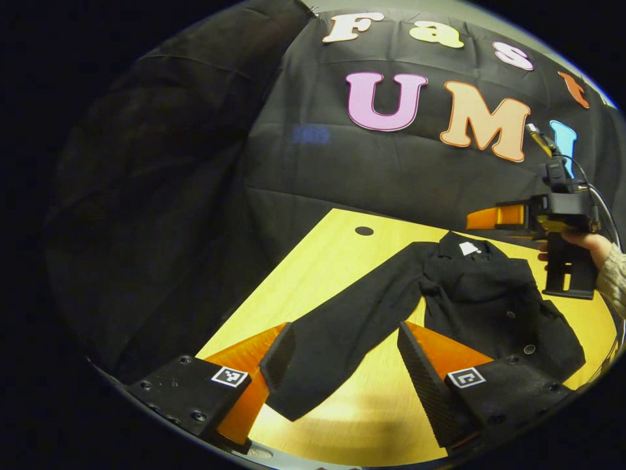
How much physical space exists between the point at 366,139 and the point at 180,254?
0.77 m

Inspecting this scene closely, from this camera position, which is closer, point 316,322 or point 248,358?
point 248,358

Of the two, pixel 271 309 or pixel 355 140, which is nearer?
pixel 271 309

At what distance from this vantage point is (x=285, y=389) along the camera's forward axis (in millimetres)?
175

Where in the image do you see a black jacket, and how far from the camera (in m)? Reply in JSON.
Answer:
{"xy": [486, 300], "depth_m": 0.270}

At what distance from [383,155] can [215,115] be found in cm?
62.5

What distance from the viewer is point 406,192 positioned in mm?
680

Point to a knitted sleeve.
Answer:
(623, 287)

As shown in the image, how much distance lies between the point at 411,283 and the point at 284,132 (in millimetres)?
787

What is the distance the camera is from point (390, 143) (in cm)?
63.5

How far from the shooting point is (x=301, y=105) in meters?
0.70

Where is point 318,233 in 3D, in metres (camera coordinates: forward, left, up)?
(0.526, -0.014, 0.005)

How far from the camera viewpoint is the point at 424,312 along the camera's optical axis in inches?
11.18

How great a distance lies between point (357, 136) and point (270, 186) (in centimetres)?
42.6

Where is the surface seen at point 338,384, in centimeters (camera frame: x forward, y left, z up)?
(18.6, -2.0, -20.4)

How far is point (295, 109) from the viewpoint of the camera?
71.1 cm

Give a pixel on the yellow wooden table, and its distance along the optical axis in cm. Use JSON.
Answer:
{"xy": [323, 261], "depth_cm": 41.8}

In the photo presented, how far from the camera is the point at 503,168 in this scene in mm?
456

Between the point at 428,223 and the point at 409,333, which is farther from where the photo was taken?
the point at 428,223

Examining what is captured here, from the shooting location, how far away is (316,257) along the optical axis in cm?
43.0
